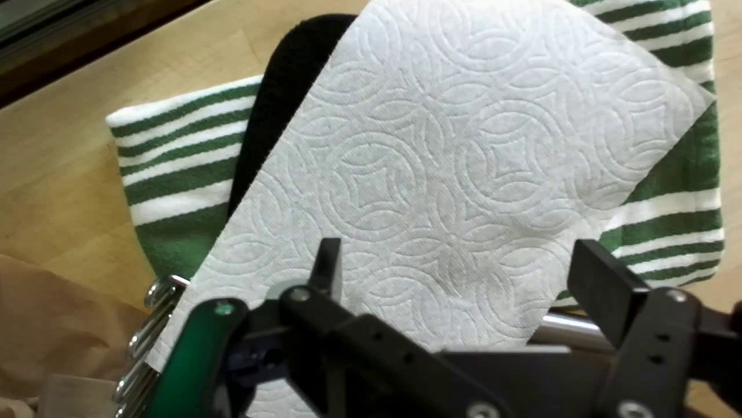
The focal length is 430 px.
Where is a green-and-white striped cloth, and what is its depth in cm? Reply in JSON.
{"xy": [178, 134], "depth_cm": 23.8}
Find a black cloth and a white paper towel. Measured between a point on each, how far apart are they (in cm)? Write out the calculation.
Black cloth: pixel (299, 57), depth ~ 22.8 cm
White paper towel: pixel (490, 116), depth ~ 22.0 cm
Gap across the image ~ 10.6 cm
Depth gap = 22.8 - 22.0 = 0.8 cm
Total distance = sqrt(gap across the image**2 + depth gap**2) = sqrt(10.6**2 + 0.8**2) = 10.6 cm
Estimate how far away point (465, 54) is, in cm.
21.8
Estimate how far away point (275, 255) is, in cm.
22.9
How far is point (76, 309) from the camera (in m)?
0.268
